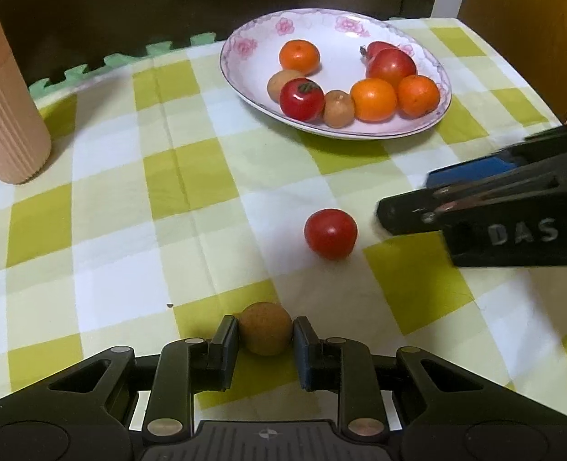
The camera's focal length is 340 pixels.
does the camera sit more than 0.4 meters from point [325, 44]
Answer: No
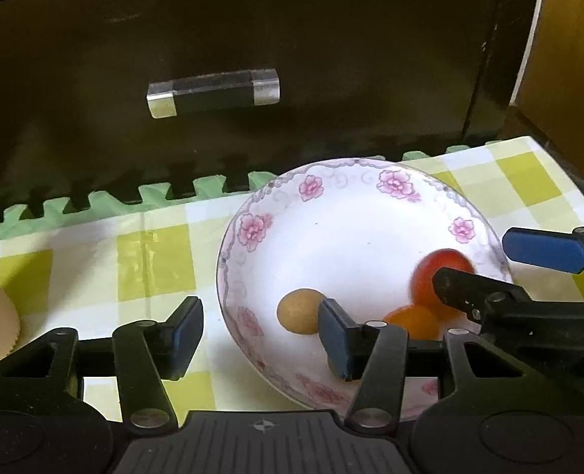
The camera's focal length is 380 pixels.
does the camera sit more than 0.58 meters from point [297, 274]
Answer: No
